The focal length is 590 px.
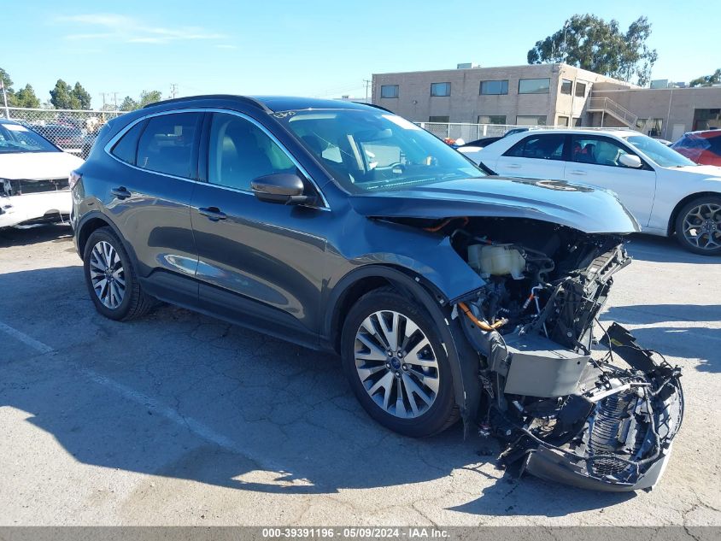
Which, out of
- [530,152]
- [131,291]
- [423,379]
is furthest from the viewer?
[530,152]

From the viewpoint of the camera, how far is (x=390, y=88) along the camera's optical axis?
5400cm

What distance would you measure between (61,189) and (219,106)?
5.40 metres

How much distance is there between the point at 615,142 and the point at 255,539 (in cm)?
864

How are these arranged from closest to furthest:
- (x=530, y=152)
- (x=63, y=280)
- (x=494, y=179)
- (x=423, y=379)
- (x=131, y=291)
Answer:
1. (x=423, y=379)
2. (x=494, y=179)
3. (x=131, y=291)
4. (x=63, y=280)
5. (x=530, y=152)

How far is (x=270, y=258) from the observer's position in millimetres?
3978

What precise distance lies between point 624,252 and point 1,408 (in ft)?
14.0

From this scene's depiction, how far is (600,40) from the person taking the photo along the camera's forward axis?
69021 mm

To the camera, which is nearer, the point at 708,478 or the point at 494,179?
the point at 708,478

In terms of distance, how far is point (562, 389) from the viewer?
306 cm

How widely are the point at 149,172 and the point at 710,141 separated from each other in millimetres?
12009

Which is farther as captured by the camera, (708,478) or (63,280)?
(63,280)

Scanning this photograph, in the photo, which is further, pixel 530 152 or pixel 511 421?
pixel 530 152

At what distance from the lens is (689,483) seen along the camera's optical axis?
124 inches

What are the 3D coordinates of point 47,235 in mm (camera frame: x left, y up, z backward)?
(5112, 572, -9621)

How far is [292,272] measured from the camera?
3882 mm

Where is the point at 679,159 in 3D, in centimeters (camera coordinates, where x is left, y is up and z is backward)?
(-513, 179, -949)

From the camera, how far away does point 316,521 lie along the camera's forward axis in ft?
9.29

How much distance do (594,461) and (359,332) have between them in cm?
147

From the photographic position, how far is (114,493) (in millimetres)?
3048

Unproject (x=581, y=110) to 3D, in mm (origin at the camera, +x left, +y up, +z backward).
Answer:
(-18598, 13456, -49670)

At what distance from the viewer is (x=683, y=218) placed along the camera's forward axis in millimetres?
8801

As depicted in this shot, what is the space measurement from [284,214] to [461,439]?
181cm
